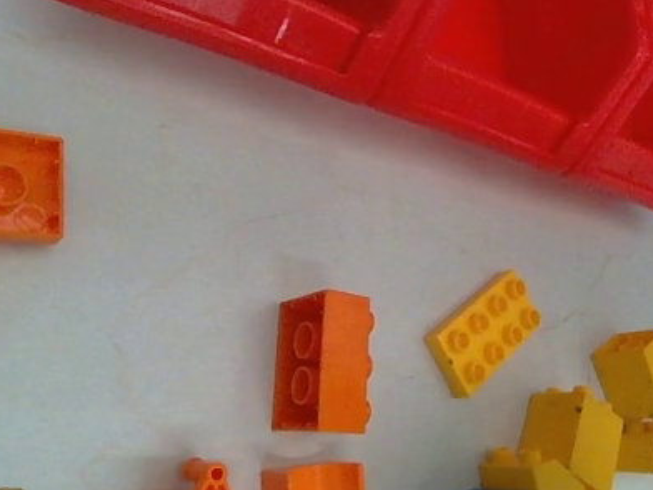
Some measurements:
I need to know which of the surface at (209, 367) and the surface at (582, 372) is farther from the camera.
[a] the surface at (582, 372)
[b] the surface at (209, 367)
[a]
What is the depth value of the surface at (640, 287)?
[a] 0.389 m
[b] 0.786 m
[a]
Please report the distance between the lens and the surface at (0, 467).
[a] 0.397 m
[b] 0.271 m
[c] 0.127 m
[d] 0.185 m
[d]
Which object has the greater depth, the surface at (162, 249) or the surface at (10, 227)?
[a] the surface at (162, 249)
[b] the surface at (10, 227)
[a]
Estimate the camera's range to the surface at (280, 322).
[a] 0.244 m
[b] 0.485 m
[a]
